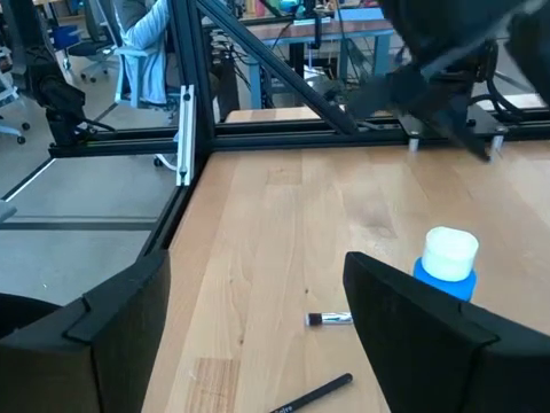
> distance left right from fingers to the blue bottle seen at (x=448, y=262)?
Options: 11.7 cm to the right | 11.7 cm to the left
11.7 cm to the right
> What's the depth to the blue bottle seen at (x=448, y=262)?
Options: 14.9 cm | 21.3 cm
21.3 cm
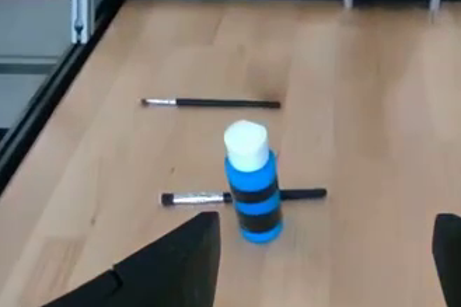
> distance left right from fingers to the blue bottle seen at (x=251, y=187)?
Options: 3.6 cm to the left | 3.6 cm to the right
3.6 cm to the left
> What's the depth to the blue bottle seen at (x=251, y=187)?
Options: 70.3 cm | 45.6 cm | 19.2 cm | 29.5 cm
29.5 cm
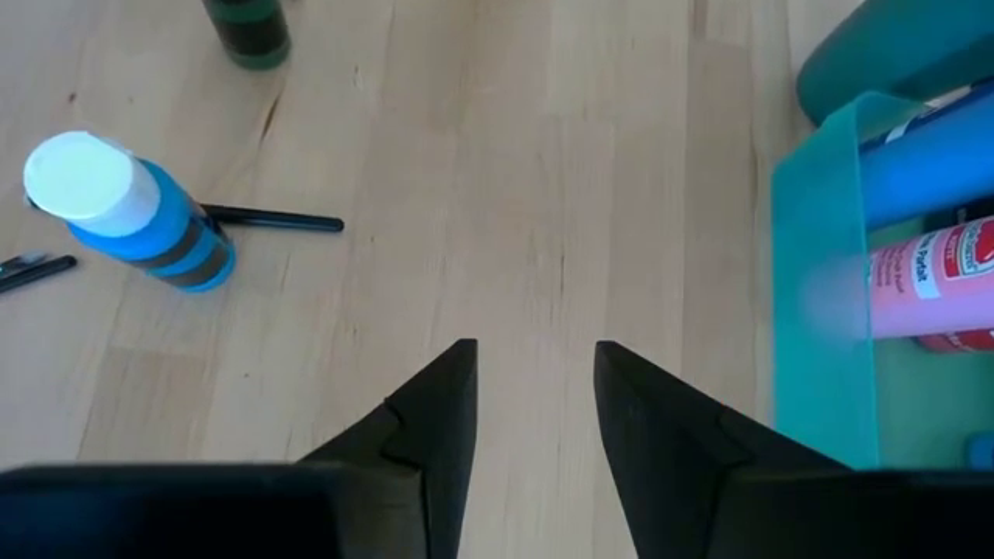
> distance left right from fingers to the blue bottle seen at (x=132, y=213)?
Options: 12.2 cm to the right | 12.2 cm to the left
12.2 cm to the left
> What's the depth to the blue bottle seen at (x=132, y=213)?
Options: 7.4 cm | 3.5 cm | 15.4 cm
15.4 cm
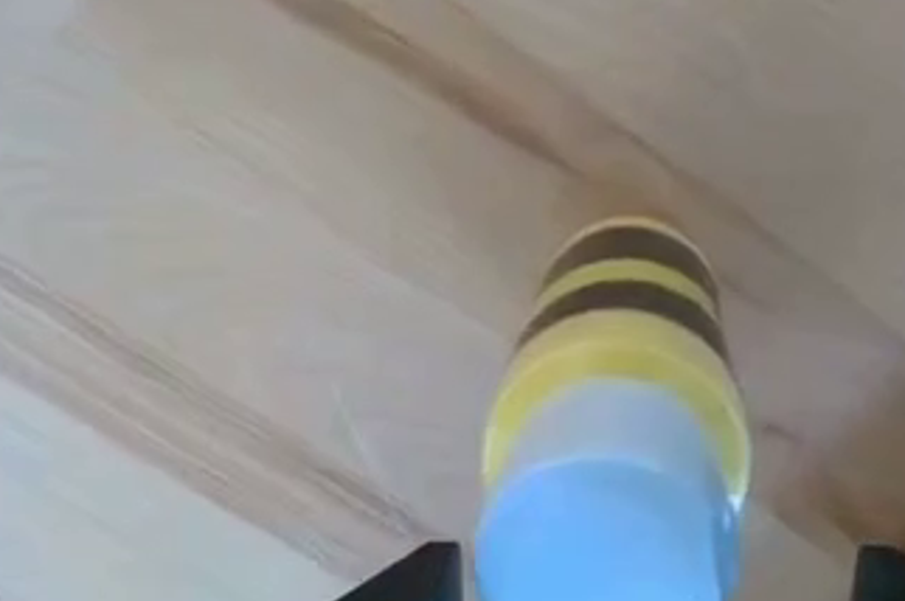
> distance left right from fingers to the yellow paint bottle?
0.7 cm to the left
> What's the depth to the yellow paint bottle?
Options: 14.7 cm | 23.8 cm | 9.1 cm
9.1 cm
